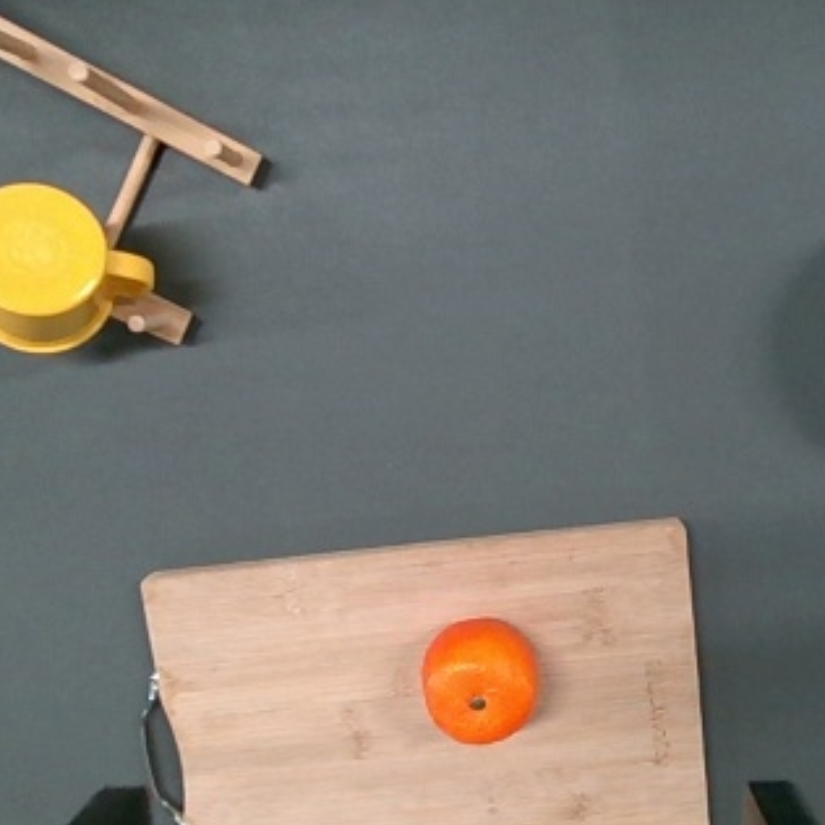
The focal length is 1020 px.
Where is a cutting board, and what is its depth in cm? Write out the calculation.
Pixel: (314, 784)
Endpoints: (181, 752), (698, 700)
Apparent size = sqrt((698 - 181)^2 + (752 - 700)^2) = 520 px
Actual size ≈ 32.6 cm
Depth = focal length * actual size / apparent size = 1020 * 32.6 / 520 = 63.9 cm
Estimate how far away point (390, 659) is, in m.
0.62
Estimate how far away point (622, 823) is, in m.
0.64
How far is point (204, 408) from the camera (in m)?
0.61
